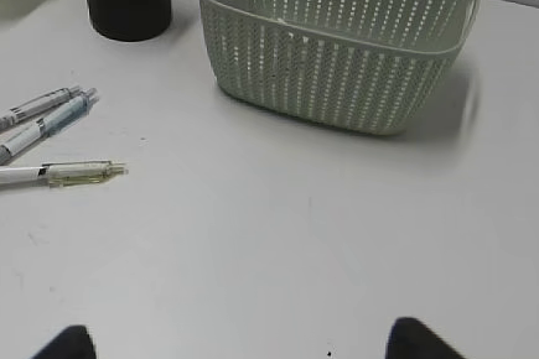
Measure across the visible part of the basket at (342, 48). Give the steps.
Physical span ≈ 18.8 cm
Edge pixels: (208, 51), (459, 51)
Span in pixels = 459 - 208 = 251 px
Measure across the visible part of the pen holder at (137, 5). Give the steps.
Physical span ≈ 7.2 cm
Edge pixels: (88, 5), (170, 5)
Span in pixels = 170 - 88 = 82 px
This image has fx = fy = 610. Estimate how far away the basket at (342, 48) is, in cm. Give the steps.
Depth = focal length × physical span / span in pixels = 610 × 18.8 / 251 = 45.7 cm
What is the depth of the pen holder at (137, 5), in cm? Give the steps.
Depth = focal length × physical span / span in pixels = 610 × 7.2 / 82 = 53.6 cm
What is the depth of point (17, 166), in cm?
43.6
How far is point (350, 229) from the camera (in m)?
0.43
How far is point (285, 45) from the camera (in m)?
0.44
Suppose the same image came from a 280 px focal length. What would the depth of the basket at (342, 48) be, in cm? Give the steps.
Depth = focal length × physical span / span in pixels = 280 × 18.8 / 251 = 21.0 cm
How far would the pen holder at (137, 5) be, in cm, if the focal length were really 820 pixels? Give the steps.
Depth = focal length × physical span / span in pixels = 820 × 7.2 / 82 = 72.0 cm
